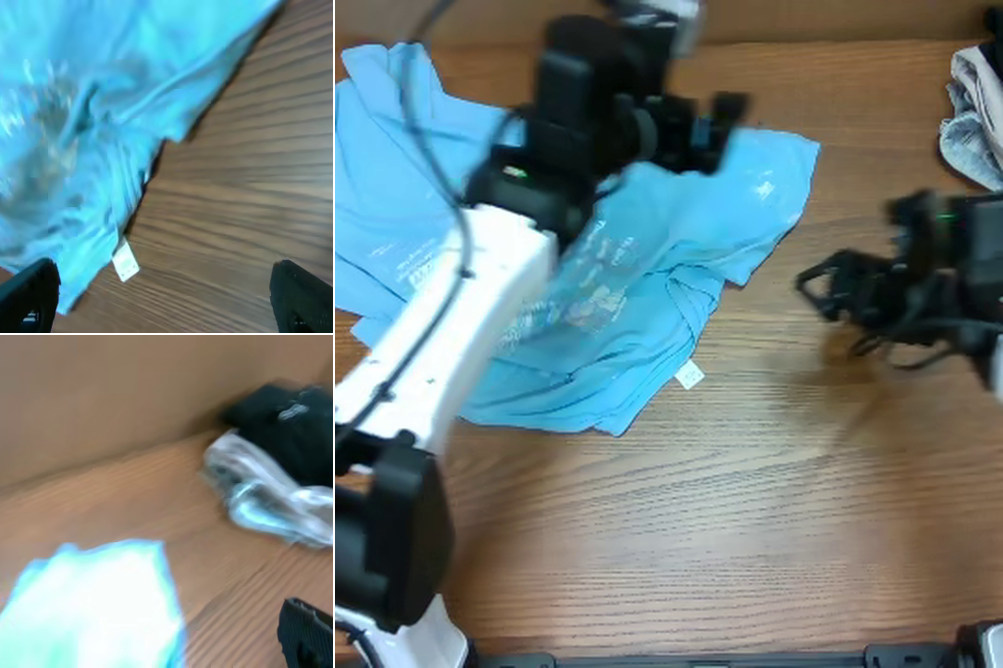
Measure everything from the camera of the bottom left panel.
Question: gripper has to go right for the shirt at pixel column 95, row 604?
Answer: No

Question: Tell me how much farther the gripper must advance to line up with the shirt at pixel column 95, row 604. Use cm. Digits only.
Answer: 18.7

